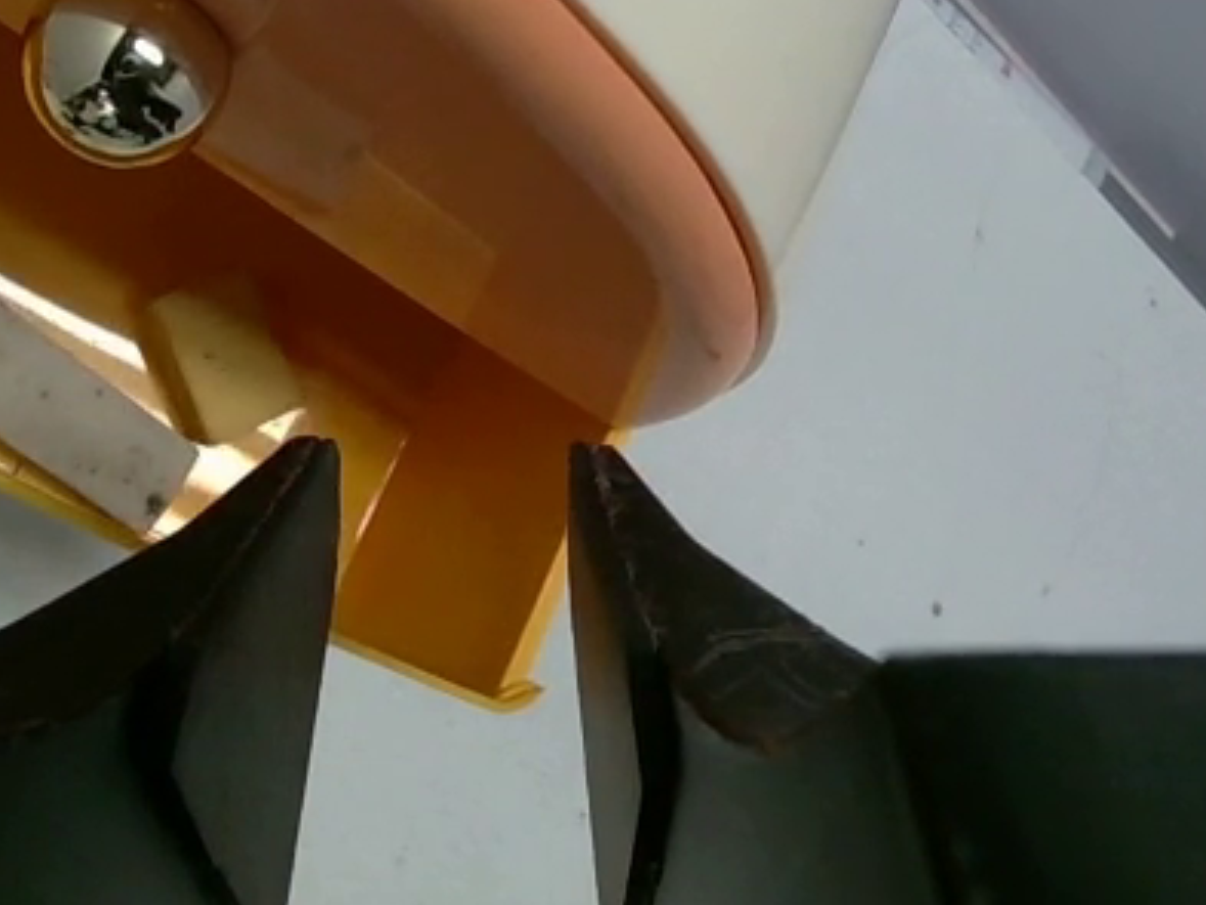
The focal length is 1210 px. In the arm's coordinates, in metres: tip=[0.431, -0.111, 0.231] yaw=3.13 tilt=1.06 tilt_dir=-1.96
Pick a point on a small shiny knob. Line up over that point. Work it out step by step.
Small shiny knob: pixel (124, 59)
Going straight down, the gripper lands at: (167, 442)
Offset right in the picture: about -0.041 m
Offset up in the picture: about 0.046 m
Picture right, in the arm's axes = (cos(yaw), sin(yaw)) = (cos(3.13), sin(3.13)) = (-1.000, 0.012)
Picture up, in the arm's axes = (-sin(yaw), cos(yaw)) = (-0.012, -1.000)
Move = offset right * picture right + offset up * picture up = -0.041 * (-1.000, 0.012) + 0.046 * (-0.012, -1.000) = (0.040, -0.046) m
New position = tip + move = (0.431, -0.111) + (0.040, -0.046) = (0.471, -0.157) m
Length of the move = sqrt(0.040^2 + (-0.046)^2) = 0.061 m
Lined up before moving (within 0.02 m)? 0.061 >= 0.02, so no
